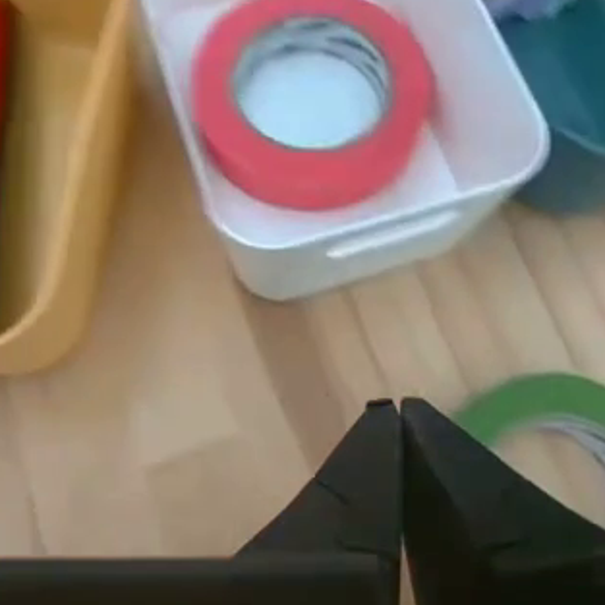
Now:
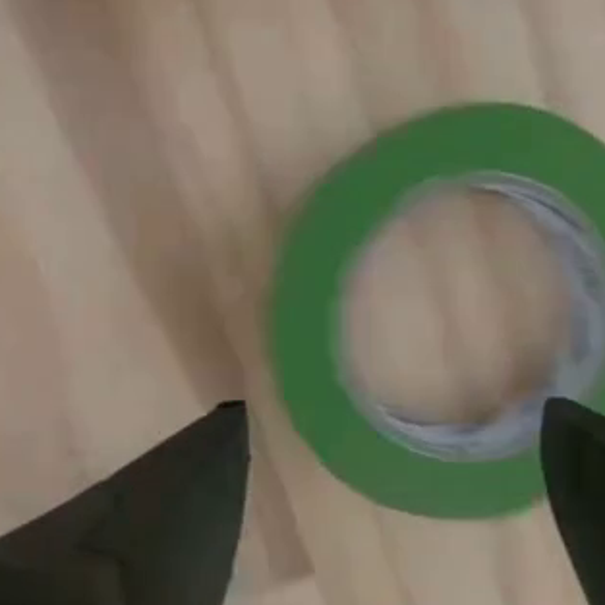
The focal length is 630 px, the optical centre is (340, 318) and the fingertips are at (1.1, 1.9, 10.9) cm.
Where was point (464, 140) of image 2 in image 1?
[533, 396]
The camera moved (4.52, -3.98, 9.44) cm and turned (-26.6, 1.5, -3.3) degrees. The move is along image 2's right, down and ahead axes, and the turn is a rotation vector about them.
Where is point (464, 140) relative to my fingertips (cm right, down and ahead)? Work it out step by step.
In image 1: (533, 396)
Lens distortion: small
With the camera's turn undone = (533, 396) rotated by (26.6, -1.5, 3.3) degrees = (528, 107)
Shift in x = 528 - 464 = 64 px
Pixels from centre = 528 - 340 = 188 px
Depth = (focal length * move right - pixels from centre * move ahead) / shift = (630 * 4.52 - 188 * 9.44) / 64 = (2847.6 - 1774.72) / 64 = 1072.88 / 64 = 16.8 cm
Right of the camera = (x - centre x) * depth / focal length = (464 - 340) * 16.8 / 630 = 3.3 cm
Down from the camera = (y - centre y) * depth / focal length = (140 - 318) * 16.8 / 630 = -4.7 cm
Offset = (right, down, depth) - fingertips = (3.3, -4.7, 16.8) - (1.1, 1.9, 10.9) = (2.2, -6.6, 5.9) cm
If I closed now, would that point be between the fingertips? no
